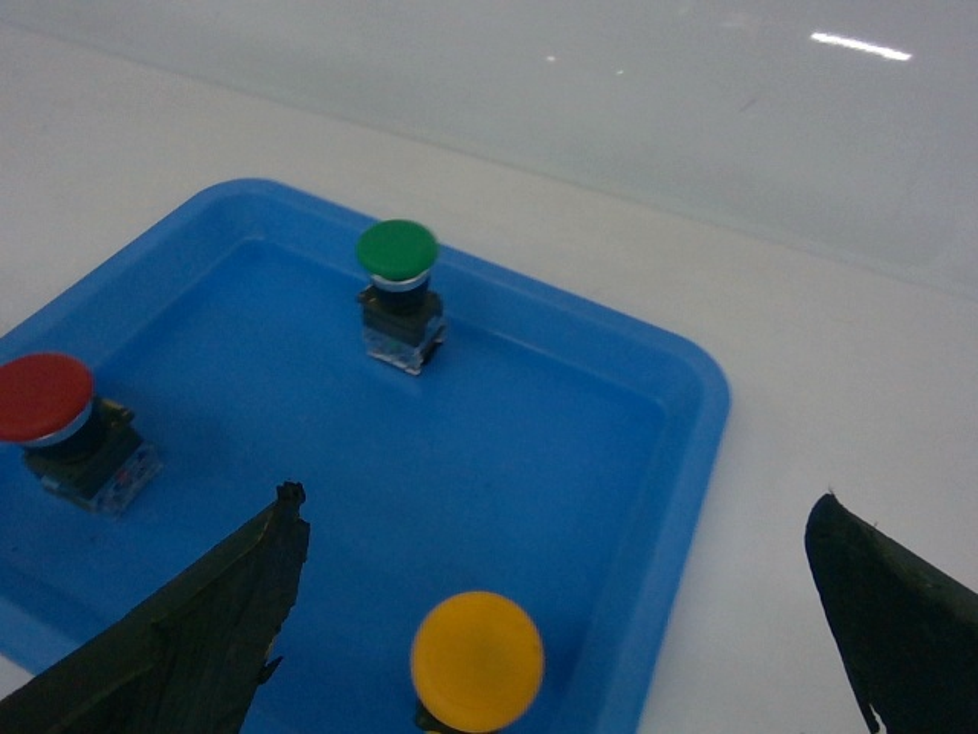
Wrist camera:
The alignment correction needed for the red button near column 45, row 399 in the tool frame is 17.7 cm left and 4.5 cm down.
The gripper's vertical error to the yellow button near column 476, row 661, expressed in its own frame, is 8.8 cm down.
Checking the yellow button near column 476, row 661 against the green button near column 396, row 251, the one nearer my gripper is the yellow button.
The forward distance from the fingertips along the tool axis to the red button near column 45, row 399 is 11.0 cm.
